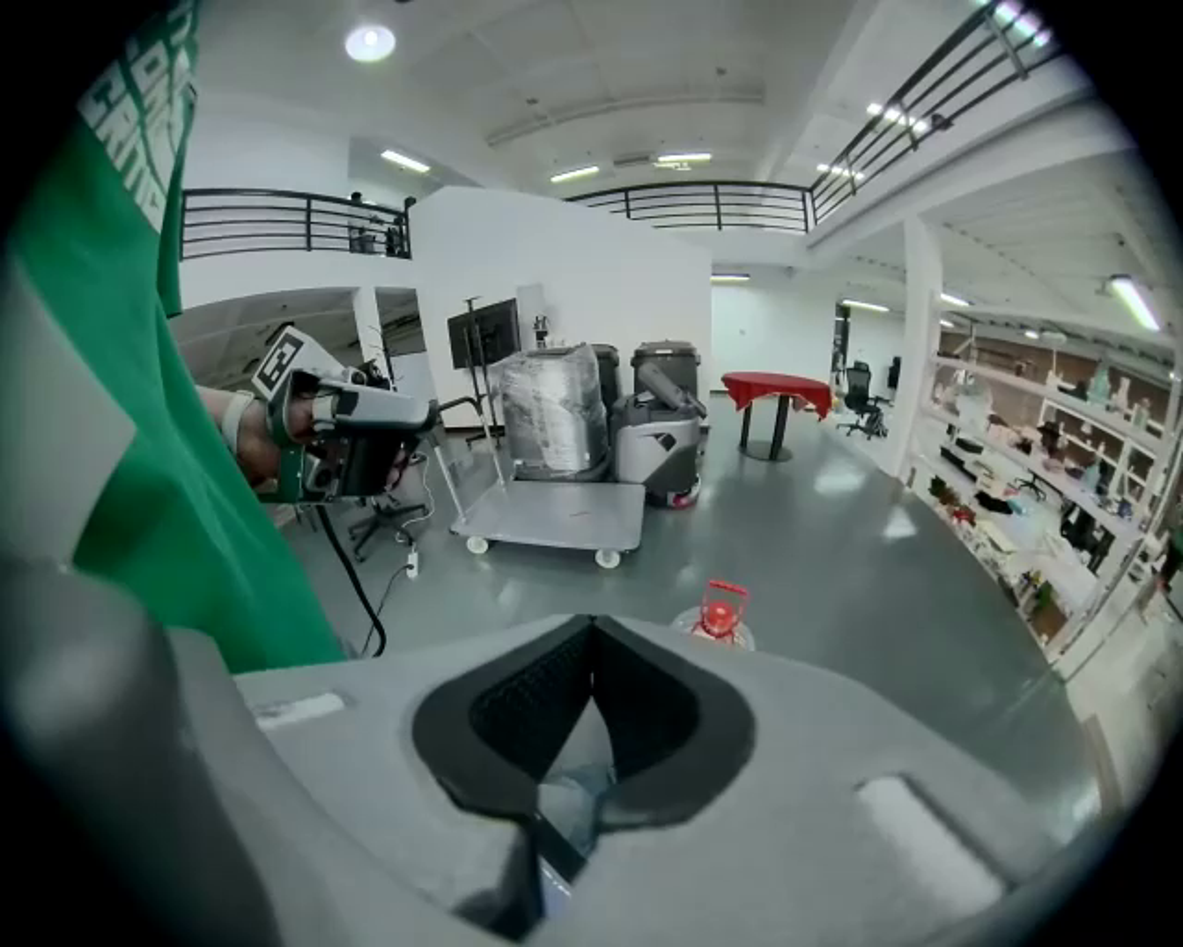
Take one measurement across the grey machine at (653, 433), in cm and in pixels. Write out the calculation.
Real size ≈ 54.1 cm
Edge pixels: (612, 428), (699, 439)
Size in the image = √((699 - 612)² + (439 - 428)²) = 88 px
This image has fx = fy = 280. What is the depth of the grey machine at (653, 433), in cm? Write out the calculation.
Distance from the camera = focal length × real size / size in the image = 280 × 54.1 / 88 = 172.1 cm
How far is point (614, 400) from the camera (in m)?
2.602
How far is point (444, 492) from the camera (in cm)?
241.0
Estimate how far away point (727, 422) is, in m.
3.549
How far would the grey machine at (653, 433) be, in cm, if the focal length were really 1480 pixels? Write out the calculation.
Distance from the camera = focal length × real size / size in the image = 1480 × 54.1 / 88 = 909.9 cm
